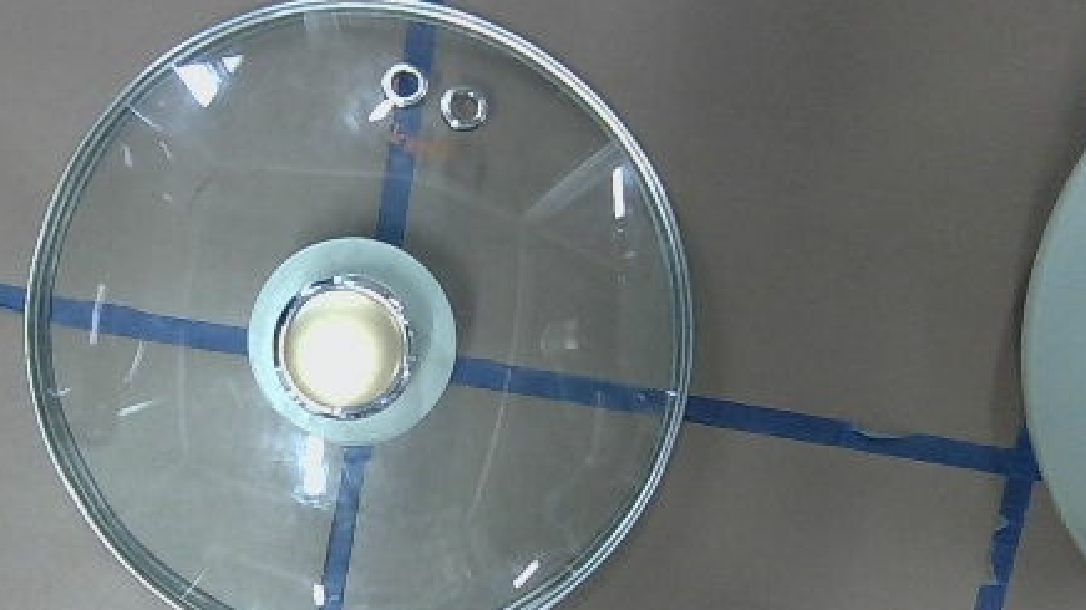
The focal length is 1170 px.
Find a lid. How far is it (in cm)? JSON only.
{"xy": [359, 300], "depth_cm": 35.7}
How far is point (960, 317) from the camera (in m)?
0.412
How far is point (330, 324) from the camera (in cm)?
35.7
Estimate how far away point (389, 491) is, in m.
0.428
